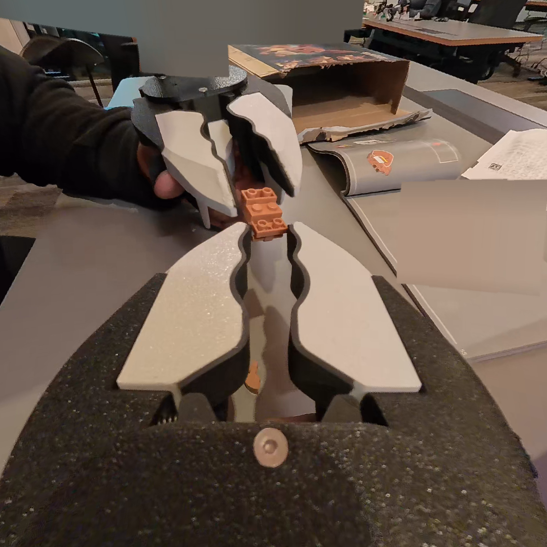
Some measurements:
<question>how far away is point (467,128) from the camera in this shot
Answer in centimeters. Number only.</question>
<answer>43.7</answer>
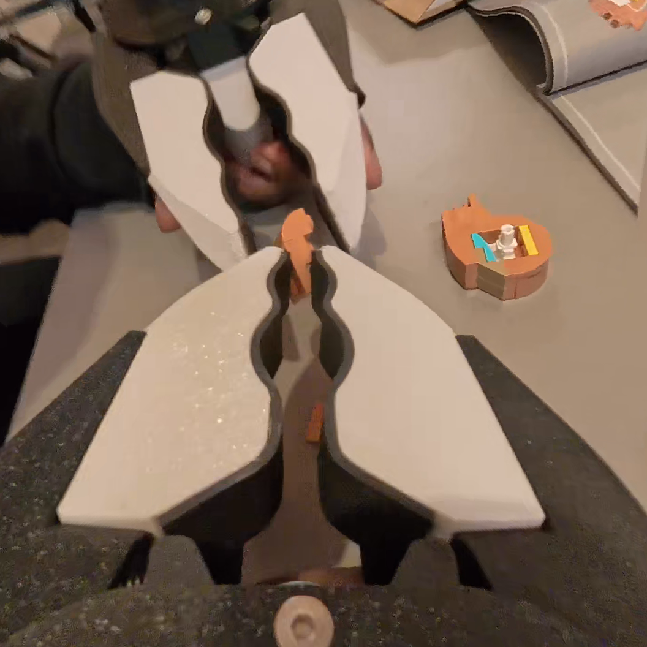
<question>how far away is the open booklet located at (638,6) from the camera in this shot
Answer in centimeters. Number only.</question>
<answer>23.1</answer>
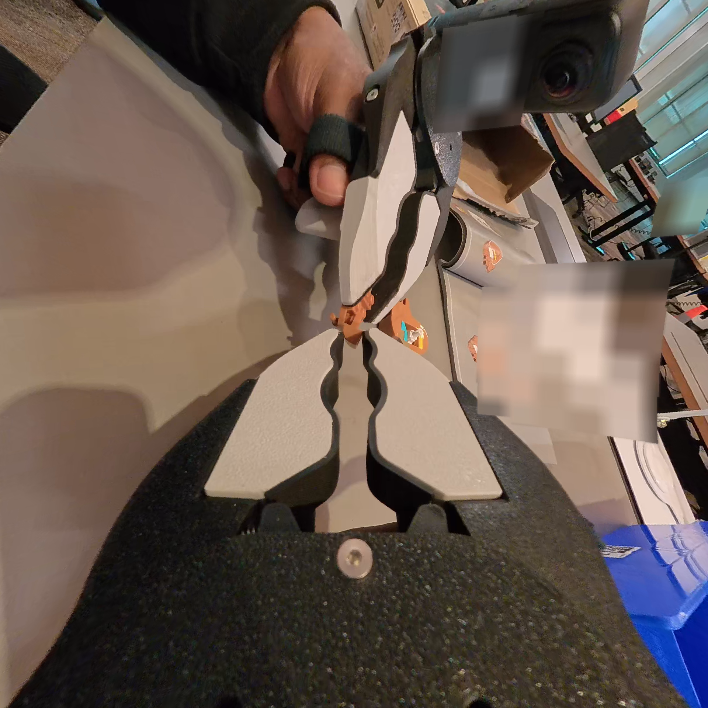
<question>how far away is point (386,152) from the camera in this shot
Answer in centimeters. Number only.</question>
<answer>13.4</answer>
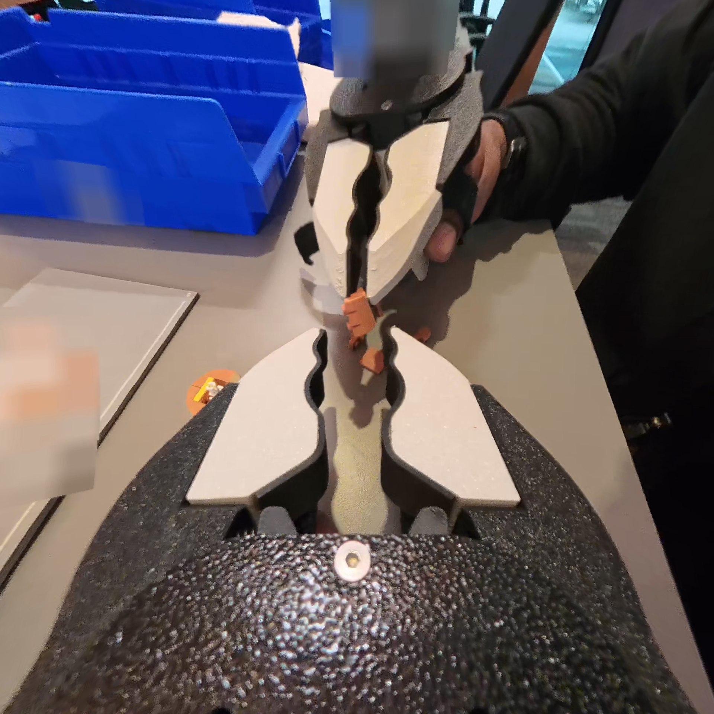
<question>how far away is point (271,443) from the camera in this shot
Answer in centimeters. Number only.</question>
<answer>7.3</answer>
